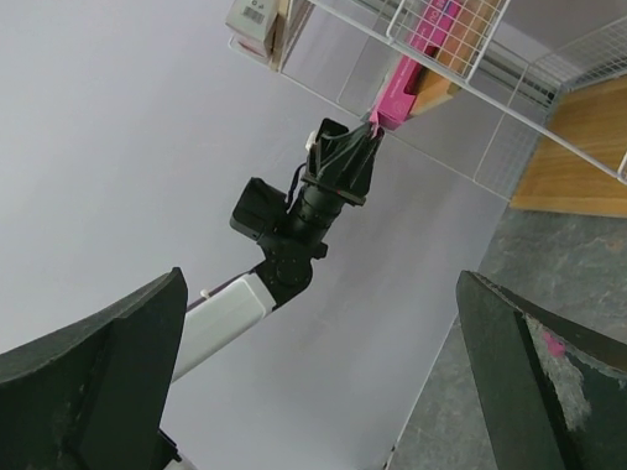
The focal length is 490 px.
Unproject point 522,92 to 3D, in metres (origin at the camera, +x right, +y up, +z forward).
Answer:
(0.349, 0.238, 0.782)

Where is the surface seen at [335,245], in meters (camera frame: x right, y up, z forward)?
(0.037, -0.017, 0.795)

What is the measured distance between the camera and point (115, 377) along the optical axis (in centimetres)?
10.0

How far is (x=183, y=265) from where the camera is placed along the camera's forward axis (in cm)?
77.2

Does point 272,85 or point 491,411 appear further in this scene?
point 272,85

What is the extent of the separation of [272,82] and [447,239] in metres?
0.388

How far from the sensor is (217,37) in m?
0.751

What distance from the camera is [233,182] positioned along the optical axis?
77.0 cm

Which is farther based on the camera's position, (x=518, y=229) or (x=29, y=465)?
(x=518, y=229)

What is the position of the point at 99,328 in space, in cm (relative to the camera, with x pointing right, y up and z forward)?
(-4.3, -1.9, 9.9)

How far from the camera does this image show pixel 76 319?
762mm

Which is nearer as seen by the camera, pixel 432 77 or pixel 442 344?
pixel 432 77

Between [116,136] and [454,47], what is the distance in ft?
1.768

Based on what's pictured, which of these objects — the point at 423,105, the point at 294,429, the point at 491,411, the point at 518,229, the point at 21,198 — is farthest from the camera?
the point at 294,429

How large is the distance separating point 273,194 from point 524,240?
1.163ft

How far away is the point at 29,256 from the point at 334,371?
0.512 m

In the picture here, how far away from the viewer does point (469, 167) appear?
80.8 centimetres

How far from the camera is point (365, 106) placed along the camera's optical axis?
0.781 meters

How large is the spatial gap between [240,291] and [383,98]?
270 mm

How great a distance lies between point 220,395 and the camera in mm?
794

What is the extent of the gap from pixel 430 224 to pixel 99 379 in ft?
2.478

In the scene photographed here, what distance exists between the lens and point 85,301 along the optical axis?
76.1 cm

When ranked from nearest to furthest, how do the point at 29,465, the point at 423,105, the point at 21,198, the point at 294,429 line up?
the point at 29,465 < the point at 423,105 < the point at 21,198 < the point at 294,429
